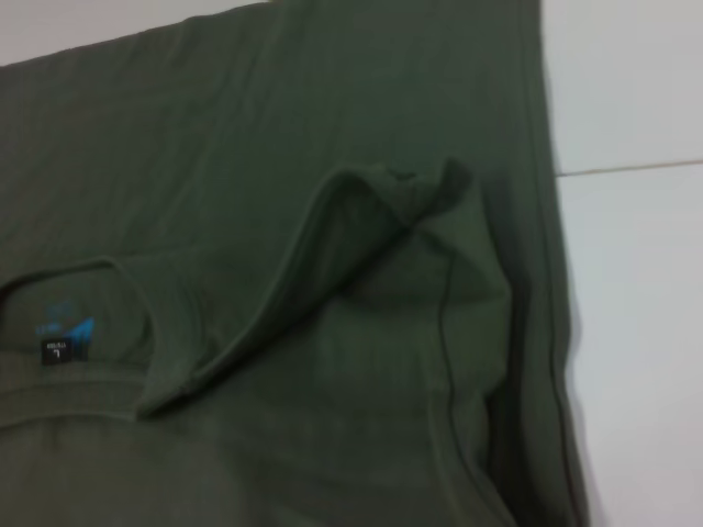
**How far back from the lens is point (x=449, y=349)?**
0.285 m

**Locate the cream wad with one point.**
I can't see the cream wad here.

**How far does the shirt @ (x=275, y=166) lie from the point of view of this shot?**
0.391 m

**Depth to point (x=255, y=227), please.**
0.367 m

